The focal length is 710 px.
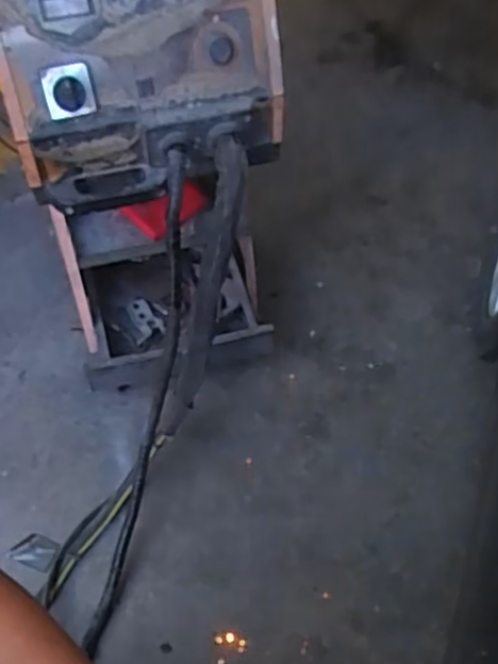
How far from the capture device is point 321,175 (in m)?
1.871

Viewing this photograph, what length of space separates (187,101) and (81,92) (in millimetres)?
143

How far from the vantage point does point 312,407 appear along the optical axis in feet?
4.959

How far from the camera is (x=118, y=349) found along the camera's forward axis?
1.484 m

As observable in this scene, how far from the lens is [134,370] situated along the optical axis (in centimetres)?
138.3

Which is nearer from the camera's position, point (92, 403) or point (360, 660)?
point (360, 660)

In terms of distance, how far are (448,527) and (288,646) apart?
1.252 ft

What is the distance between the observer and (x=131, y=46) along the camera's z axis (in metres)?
0.951

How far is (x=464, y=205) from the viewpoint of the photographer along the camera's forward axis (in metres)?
1.820

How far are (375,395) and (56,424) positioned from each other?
0.690 meters

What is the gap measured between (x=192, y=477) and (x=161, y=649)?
337mm

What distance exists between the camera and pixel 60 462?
1.436 m

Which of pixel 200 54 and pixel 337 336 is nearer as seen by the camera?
pixel 200 54

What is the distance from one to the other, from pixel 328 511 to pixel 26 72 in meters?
0.922

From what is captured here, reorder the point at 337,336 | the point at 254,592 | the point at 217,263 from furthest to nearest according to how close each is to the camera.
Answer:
the point at 337,336 > the point at 254,592 > the point at 217,263

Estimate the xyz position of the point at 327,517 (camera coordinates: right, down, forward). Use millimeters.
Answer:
(155, 368, 1365)

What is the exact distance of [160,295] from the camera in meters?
1.515

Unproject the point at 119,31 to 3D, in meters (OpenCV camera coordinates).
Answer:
(-0.164, -0.378, 0.943)

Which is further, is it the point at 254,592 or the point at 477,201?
the point at 477,201

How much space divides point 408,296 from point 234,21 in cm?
86.4

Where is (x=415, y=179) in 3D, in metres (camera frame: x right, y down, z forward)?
(0.434, -0.392, 1.893)

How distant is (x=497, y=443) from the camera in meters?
1.398

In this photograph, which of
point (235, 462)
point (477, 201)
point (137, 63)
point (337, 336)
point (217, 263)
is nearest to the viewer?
point (137, 63)
